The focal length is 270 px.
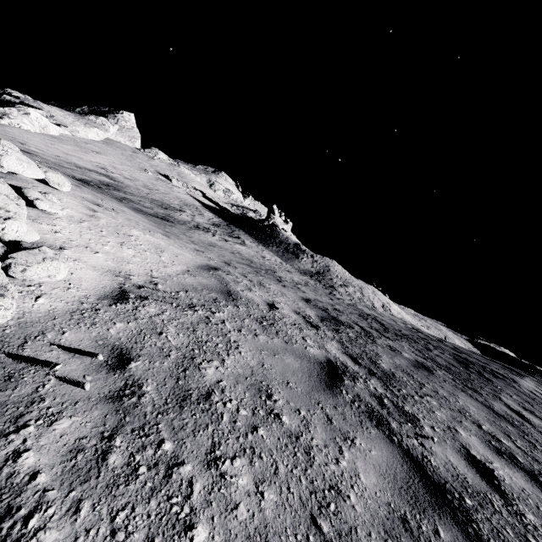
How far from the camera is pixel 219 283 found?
591 cm

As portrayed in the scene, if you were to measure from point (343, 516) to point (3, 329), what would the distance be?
9.55ft

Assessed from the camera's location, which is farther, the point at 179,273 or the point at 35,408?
the point at 179,273

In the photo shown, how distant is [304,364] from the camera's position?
3.82 m

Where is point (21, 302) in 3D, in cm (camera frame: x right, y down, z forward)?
(-228, 29, 248)

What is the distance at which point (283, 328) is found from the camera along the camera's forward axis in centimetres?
487

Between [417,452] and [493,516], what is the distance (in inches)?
26.9

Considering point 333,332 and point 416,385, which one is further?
point 333,332

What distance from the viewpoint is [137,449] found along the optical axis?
5.56 ft

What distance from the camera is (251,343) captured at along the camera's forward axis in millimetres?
3768

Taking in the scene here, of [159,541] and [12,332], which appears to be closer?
[159,541]

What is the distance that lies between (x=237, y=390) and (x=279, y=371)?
829mm

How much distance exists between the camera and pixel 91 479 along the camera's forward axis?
4.71ft

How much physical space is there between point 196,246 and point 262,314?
18.5 feet

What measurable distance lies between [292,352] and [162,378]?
211 cm

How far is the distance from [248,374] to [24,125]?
3009 centimetres

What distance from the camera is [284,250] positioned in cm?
2853

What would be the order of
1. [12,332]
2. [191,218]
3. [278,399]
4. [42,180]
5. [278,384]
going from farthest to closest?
[191,218], [42,180], [278,384], [278,399], [12,332]

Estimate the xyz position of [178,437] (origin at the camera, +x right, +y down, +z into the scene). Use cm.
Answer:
(-65, 116, 189)

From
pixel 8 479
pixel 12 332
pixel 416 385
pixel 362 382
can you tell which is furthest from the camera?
pixel 416 385

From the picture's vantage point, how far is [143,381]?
88.7 inches

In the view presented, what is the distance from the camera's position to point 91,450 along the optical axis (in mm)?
1572

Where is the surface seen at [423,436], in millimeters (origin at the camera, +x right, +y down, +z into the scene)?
(1871, 2026, 3316)
